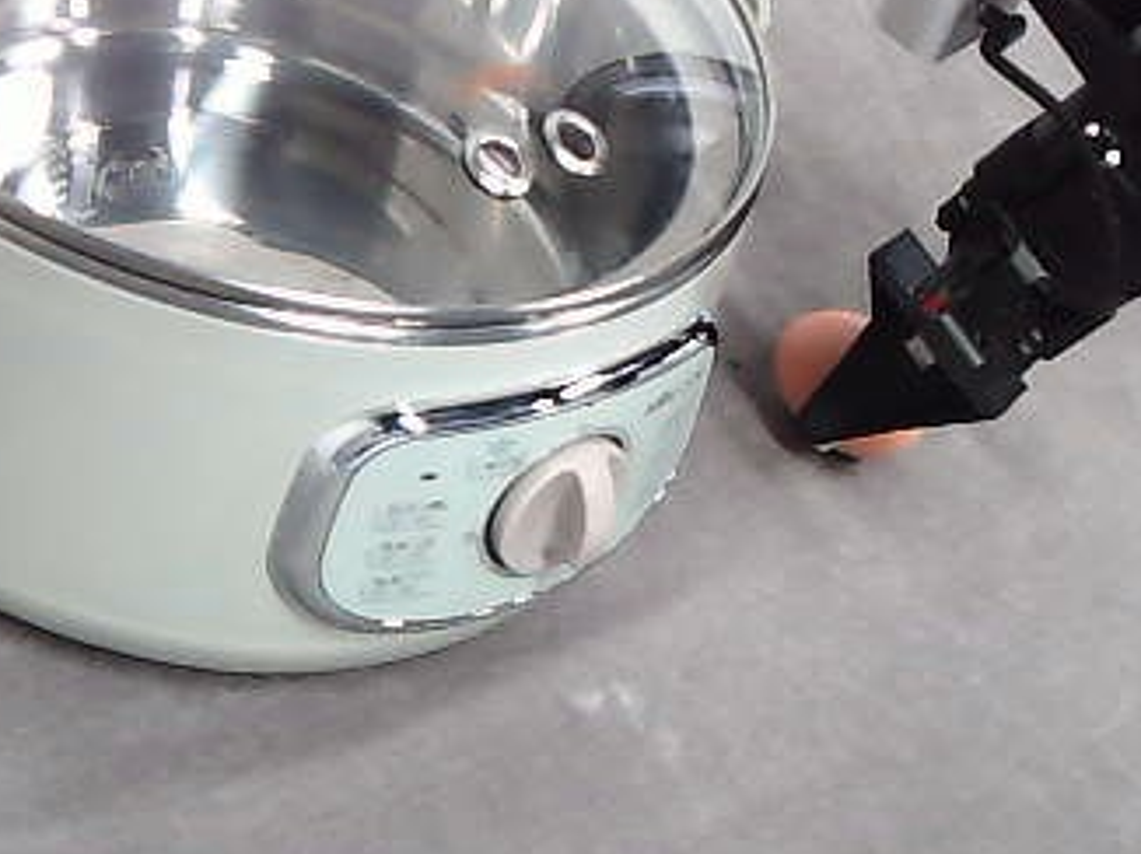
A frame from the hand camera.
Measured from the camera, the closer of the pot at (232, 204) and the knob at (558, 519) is the knob.
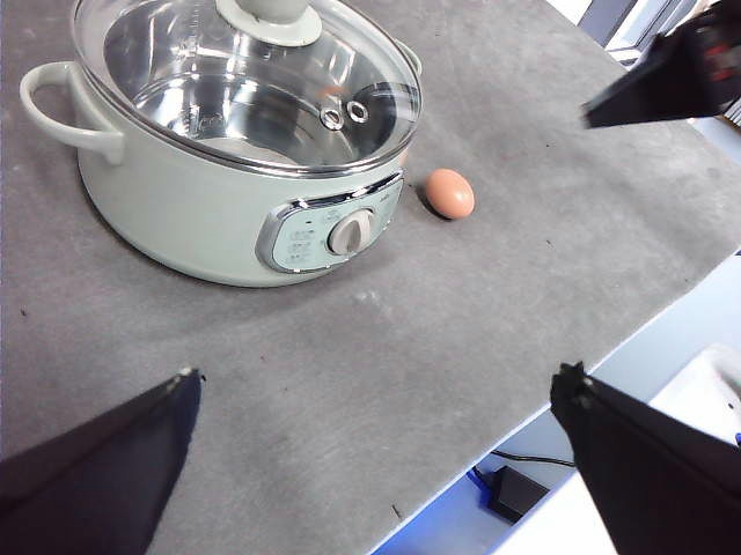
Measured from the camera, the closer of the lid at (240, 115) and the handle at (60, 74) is the handle.
